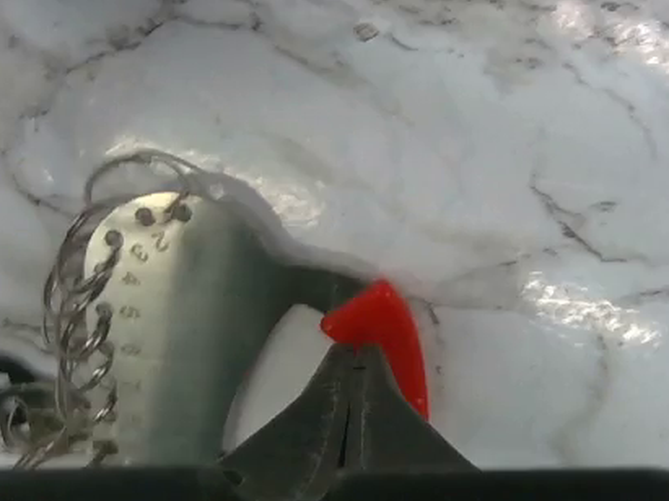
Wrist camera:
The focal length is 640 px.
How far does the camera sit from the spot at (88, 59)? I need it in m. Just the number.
0.152
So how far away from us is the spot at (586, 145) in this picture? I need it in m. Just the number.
0.140
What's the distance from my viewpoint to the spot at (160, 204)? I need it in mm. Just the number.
157
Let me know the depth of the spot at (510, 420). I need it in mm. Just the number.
163
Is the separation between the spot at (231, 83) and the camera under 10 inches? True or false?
True
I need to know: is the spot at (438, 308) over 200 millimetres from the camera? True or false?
False
